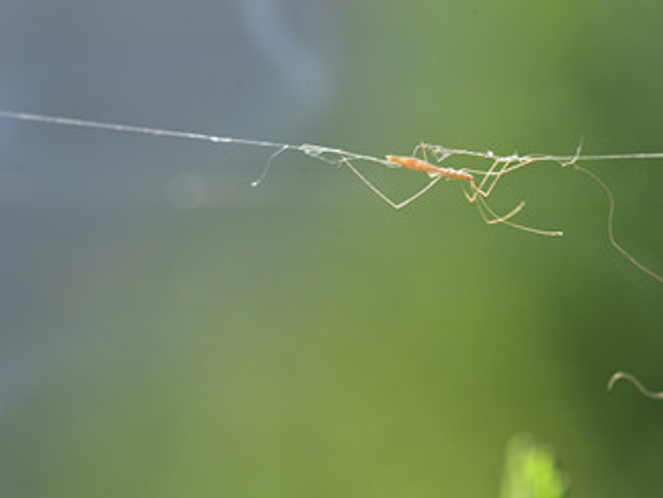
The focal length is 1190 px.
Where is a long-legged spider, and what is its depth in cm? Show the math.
Position in the image: (467, 181)
Edge pixels: (342, 160), (561, 232)
Size in the image = sqrt((561 - 342)^2 + (232 - 160)^2) = 231 px
Physical size: about 1.8 cm
Distance from the camera = focal length * physical size / size in the image = 1190 * 1.8 / 231 = 9.3 cm
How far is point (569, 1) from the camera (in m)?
0.106
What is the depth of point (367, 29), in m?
0.108
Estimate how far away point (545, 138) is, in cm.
10.2
